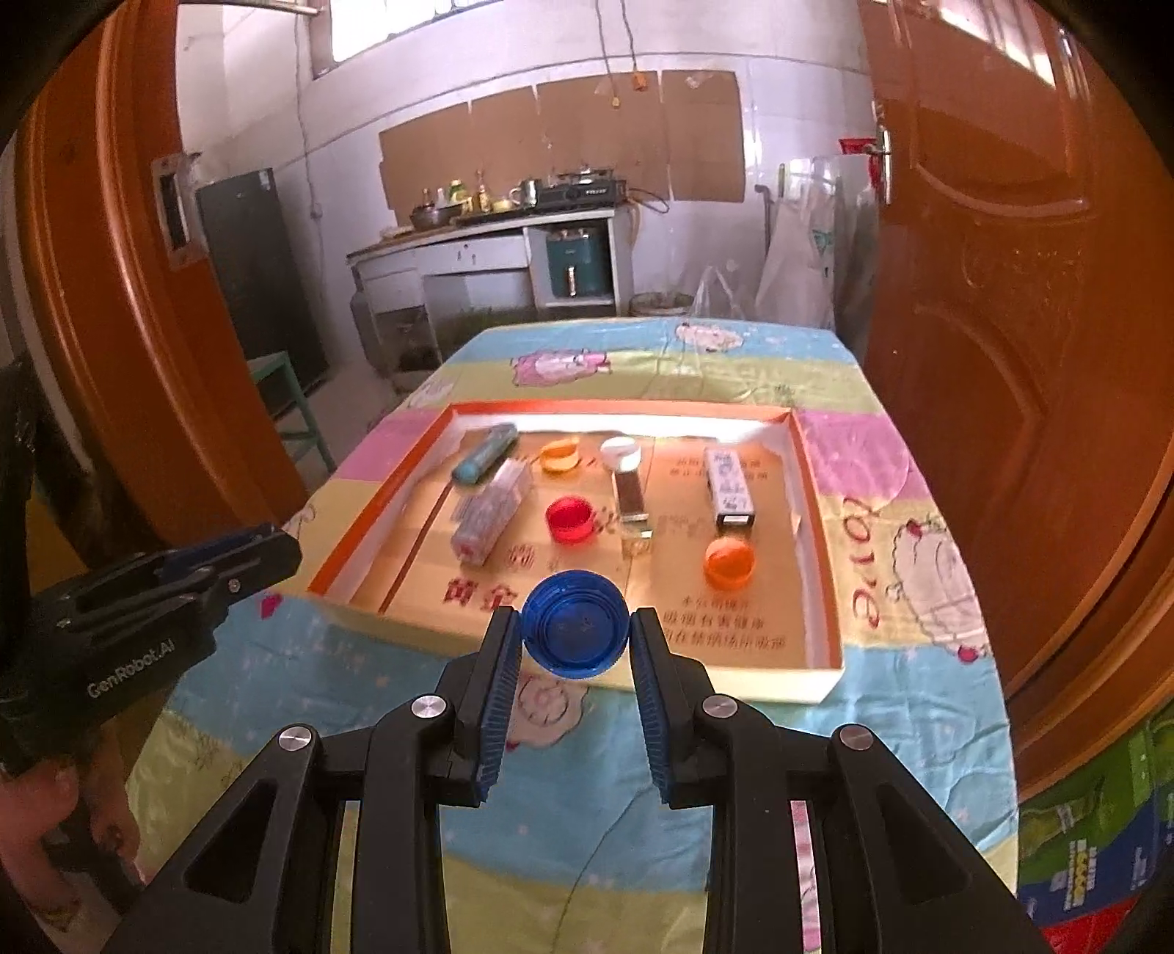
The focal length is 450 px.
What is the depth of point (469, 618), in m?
0.254
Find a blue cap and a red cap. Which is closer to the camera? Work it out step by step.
Blue cap: pixel (577, 624), depth ≈ 12.3 cm
Red cap: pixel (571, 519), depth ≈ 29.4 cm
Comparison: 12.3 < 29.4
Closer to the camera: blue cap
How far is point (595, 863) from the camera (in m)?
0.146
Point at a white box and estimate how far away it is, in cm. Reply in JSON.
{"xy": [728, 489], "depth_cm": 28.8}
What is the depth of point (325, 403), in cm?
220.5
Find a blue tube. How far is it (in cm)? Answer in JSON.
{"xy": [483, 456], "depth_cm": 35.4}
